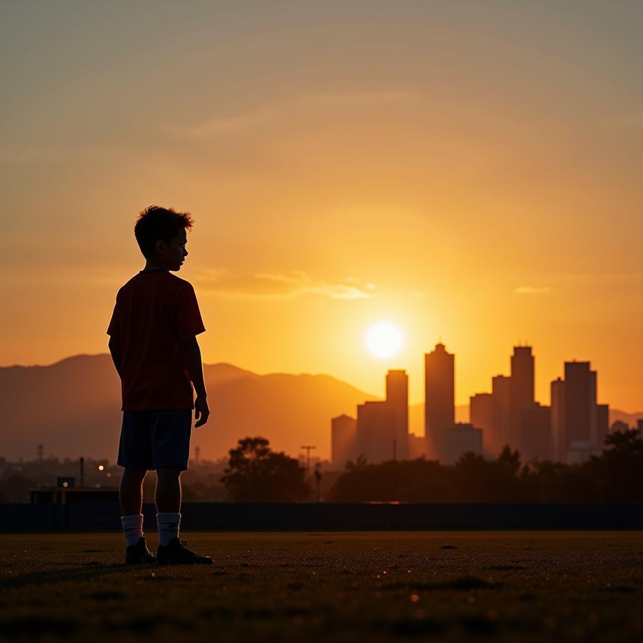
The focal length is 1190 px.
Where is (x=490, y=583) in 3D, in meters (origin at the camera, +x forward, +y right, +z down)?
(5.42, 0.77, 1.20)

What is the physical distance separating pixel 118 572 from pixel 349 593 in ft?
5.49

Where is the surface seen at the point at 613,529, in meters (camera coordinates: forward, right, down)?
(41.16, 10.15, 7.21)

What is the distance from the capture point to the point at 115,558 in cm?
841

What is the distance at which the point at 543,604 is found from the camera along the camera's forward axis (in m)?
4.45

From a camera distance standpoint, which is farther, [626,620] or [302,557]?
[302,557]

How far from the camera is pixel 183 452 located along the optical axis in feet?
23.3

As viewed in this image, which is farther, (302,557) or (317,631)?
(302,557)

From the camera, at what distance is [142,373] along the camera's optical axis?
730cm

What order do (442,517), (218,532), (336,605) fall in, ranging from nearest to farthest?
(336,605) → (218,532) → (442,517)

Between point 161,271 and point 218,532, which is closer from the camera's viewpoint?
point 161,271

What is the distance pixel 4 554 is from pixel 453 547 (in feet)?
14.0

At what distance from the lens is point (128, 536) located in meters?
7.21

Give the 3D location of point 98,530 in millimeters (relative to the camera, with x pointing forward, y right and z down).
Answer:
(36531, -6861, 6455)

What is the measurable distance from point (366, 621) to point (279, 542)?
1348 centimetres

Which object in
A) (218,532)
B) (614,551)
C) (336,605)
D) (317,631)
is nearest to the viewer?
(317,631)

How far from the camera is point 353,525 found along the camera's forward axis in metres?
41.0

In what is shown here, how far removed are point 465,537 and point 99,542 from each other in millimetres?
6959

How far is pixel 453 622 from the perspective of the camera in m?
3.83

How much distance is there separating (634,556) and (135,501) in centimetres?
470

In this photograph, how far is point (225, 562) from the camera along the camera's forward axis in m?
7.42

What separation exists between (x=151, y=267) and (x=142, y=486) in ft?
4.60

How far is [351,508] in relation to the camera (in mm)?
41625
